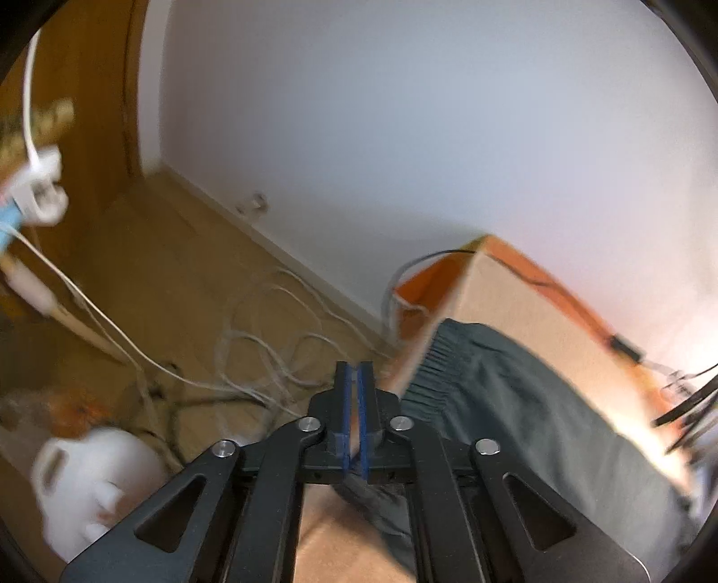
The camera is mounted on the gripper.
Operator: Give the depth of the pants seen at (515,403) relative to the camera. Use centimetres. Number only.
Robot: 15.5
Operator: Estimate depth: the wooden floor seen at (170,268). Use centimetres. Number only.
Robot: 58.0
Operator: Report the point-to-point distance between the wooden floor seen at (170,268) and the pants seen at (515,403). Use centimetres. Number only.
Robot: 72.8
